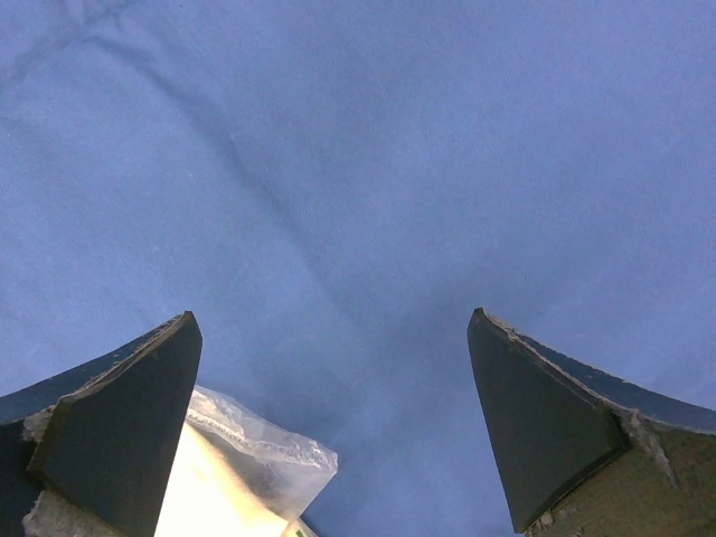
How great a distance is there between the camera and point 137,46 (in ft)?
0.659

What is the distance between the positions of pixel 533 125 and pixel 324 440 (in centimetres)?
17.9

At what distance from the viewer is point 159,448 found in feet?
0.373

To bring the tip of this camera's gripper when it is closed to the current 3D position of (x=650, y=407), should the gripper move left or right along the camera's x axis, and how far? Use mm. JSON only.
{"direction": "right", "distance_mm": 54}

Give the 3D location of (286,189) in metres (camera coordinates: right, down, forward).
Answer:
(-0.032, -0.035, 0.216)

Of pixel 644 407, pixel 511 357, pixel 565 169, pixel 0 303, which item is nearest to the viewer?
pixel 644 407

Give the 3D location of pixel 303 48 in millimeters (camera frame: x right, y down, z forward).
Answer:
(-24, -98, 214)

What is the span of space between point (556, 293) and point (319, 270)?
0.388 feet

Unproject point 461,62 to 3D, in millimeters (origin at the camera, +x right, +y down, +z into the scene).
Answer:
(48, -96, 227)

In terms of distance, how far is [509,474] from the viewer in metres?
0.118

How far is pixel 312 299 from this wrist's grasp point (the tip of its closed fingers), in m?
0.073

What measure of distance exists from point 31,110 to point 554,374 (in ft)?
0.717

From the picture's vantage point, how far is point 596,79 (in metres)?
0.240

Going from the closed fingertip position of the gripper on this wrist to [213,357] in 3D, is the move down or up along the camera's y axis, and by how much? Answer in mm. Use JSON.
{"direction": "down", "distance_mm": 23}

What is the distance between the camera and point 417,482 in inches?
9.23

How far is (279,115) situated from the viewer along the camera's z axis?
0.213 metres

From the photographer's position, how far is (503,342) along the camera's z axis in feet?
0.397

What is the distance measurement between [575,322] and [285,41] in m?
0.192

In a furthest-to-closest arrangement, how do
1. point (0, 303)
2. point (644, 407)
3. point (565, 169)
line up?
1. point (565, 169)
2. point (0, 303)
3. point (644, 407)

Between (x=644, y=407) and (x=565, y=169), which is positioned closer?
(x=644, y=407)

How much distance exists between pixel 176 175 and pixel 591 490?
18.9 cm

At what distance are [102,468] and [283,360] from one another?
0.441 feet

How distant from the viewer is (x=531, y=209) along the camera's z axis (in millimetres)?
238

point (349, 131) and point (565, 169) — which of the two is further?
point (565, 169)

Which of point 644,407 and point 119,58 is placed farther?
point 119,58

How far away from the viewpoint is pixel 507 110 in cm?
23.3

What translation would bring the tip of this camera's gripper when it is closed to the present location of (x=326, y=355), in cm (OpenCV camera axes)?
(-0.7, 2.3, 7.4)
